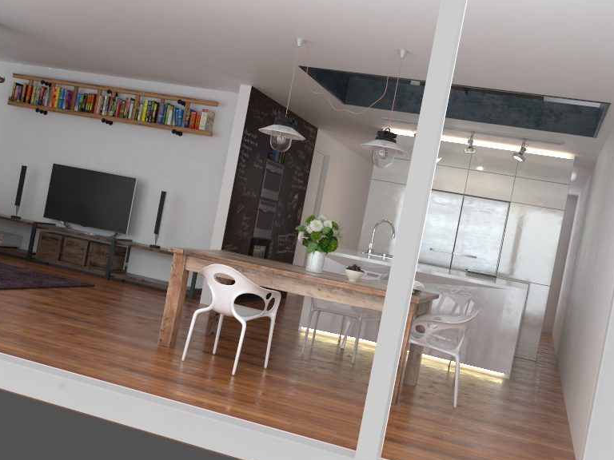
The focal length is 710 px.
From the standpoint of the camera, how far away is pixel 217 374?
15.4 feet

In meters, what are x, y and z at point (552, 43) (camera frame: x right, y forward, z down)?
(1.57, 4.48, -1.19)

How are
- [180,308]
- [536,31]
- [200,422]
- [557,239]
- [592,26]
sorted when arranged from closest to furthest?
1. [200,422]
2. [592,26]
3. [536,31]
4. [180,308]
5. [557,239]

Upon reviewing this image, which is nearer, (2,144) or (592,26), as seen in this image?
(592,26)

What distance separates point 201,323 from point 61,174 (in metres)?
3.60

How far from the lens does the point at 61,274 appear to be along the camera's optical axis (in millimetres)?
8356

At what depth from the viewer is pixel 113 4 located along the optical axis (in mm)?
5666

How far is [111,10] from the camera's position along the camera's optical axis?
231 inches

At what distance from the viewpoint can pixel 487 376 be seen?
657 centimetres

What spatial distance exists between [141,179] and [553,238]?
16.7 feet

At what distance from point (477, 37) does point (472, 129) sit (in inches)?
134

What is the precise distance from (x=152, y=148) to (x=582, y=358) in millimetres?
5886

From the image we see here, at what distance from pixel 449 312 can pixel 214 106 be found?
3910 millimetres

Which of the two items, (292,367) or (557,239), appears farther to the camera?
(557,239)

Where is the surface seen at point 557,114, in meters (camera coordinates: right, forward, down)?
(2.58, 7.21, -1.19)

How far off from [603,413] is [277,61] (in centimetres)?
465

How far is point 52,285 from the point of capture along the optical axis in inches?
283

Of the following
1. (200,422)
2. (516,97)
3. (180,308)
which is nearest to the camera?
(200,422)

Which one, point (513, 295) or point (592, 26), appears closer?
point (592, 26)

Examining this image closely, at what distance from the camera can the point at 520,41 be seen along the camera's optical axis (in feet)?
15.0

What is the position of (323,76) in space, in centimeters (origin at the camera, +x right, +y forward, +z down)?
(17, 711, -154)

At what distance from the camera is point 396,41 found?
5118 millimetres

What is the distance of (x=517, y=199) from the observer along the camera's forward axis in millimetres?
8463
